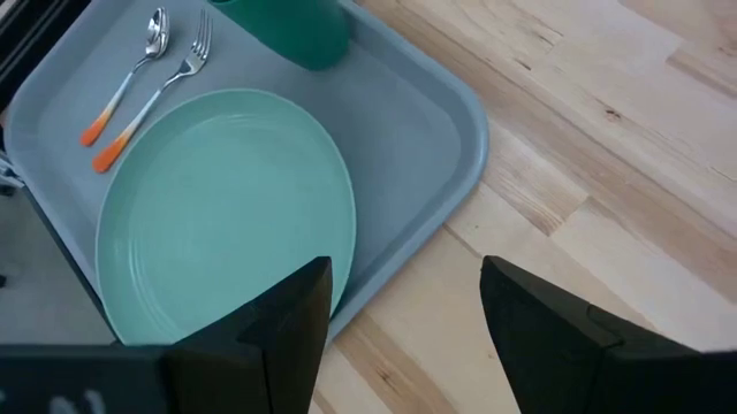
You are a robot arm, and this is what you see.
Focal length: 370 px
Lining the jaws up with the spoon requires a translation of 239 millimetres to the left and 94 millimetres up.
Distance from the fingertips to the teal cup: 232 millimetres.
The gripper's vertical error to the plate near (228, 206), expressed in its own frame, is 63 millimetres down.
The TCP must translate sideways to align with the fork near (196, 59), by 193 millimetres to the left.
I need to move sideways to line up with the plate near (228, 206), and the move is 144 millimetres to the left.
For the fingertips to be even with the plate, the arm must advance 227 millimetres.
